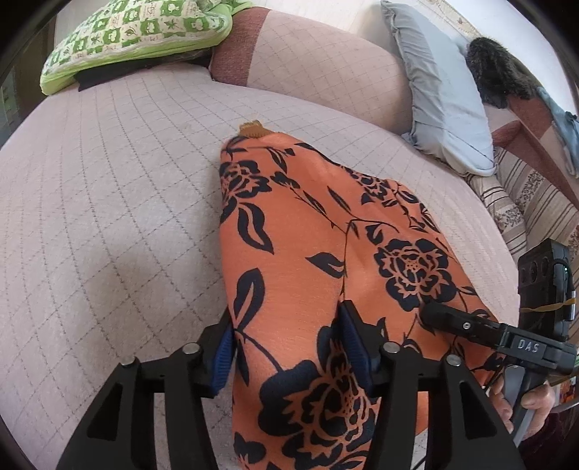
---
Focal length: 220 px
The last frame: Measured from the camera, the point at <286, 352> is 7.9 cm away.
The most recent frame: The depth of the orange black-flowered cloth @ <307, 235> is 11.5 cm.
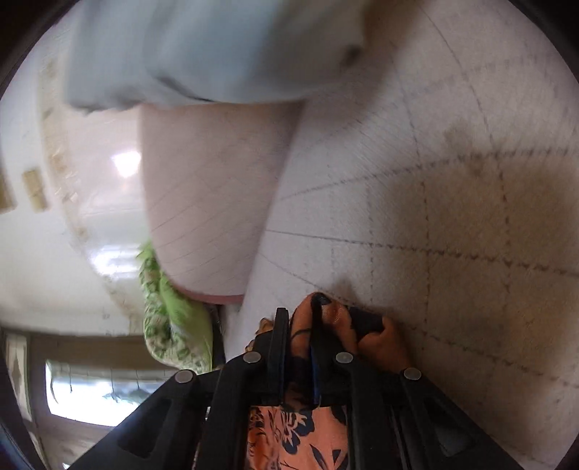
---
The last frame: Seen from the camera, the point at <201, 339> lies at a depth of 44.6 cm.
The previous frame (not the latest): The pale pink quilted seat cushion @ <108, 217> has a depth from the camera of 13.7 cm.
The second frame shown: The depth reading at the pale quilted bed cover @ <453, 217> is 6.9 cm.
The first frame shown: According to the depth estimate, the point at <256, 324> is 8.4 cm from the camera.
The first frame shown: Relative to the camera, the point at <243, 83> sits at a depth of 36.9 cm.
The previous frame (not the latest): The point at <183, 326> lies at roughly 11.9 cm from the camera.
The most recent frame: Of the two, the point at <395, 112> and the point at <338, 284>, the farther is the point at <338, 284>.
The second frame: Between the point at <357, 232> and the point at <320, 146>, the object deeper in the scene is the point at <320, 146>.
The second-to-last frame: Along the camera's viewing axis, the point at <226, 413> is 9.9 cm out.
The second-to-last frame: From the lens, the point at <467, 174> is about 43.8 cm away.
